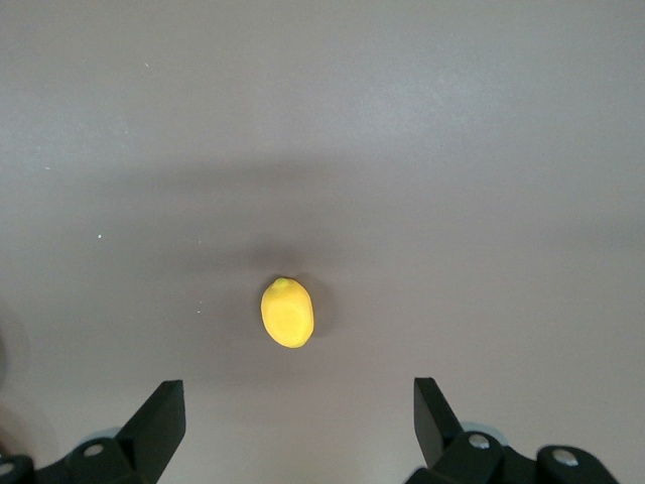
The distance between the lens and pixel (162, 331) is 53.1 centimeters.
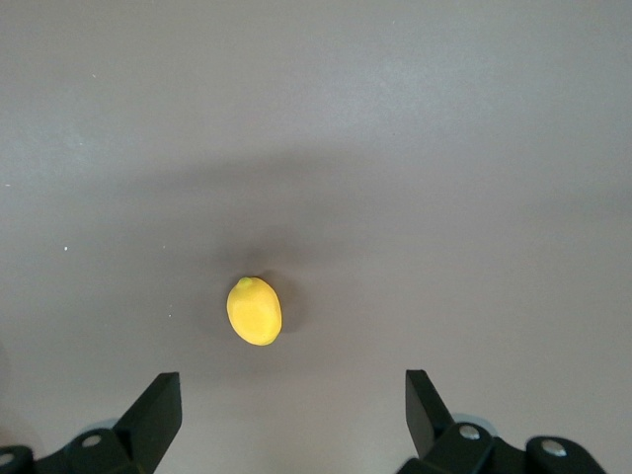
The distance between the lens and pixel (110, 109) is 44.4 centimeters.
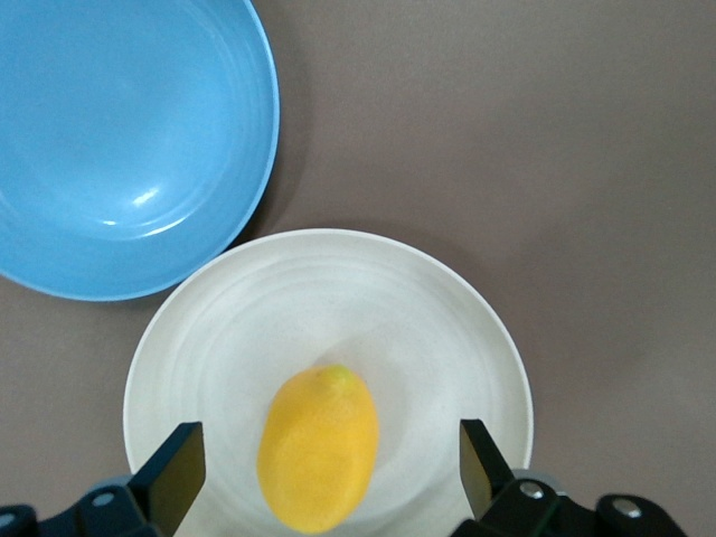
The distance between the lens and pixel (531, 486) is 10.4 centimeters.
